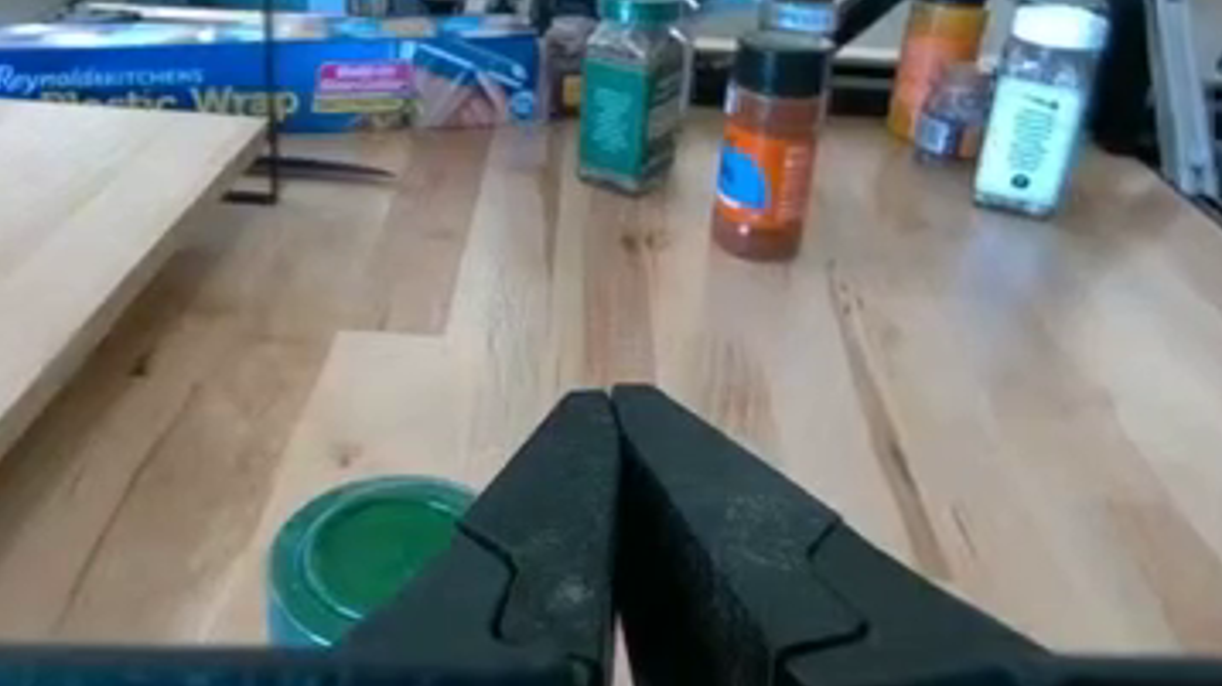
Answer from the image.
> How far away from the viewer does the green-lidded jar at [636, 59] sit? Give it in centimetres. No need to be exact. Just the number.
57
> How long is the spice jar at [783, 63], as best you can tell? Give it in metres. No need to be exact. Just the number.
0.11
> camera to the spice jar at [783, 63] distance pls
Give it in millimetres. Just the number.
500
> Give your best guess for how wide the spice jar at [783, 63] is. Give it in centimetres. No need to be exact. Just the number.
4
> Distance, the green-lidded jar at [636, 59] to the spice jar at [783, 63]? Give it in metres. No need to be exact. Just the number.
0.09
